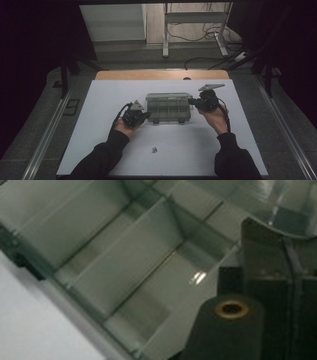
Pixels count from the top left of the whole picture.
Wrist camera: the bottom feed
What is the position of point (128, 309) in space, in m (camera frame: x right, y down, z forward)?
(-0.014, 0.020, 0.223)

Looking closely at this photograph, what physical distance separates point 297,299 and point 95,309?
0.483 ft

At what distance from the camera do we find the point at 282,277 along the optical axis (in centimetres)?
7.6

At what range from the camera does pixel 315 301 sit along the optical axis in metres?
0.075

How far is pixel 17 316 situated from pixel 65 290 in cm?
6.7

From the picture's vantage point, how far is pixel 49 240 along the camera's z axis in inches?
9.08

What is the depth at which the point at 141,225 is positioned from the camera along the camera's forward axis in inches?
7.88

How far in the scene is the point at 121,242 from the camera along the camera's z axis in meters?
0.197

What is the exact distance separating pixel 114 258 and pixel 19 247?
5.1 centimetres

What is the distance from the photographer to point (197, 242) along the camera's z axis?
0.737 ft

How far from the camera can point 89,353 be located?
0.221 meters

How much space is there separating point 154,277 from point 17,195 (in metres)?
0.096

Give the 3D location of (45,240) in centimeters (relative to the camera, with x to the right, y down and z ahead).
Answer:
(-5.9, -1.6, 22.8)

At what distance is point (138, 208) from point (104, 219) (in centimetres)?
2.1

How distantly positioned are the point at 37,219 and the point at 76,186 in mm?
26

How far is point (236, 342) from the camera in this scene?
0.065 m

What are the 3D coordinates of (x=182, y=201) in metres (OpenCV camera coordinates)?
(0.012, -0.034, 0.200)

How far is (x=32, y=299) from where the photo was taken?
0.247 metres
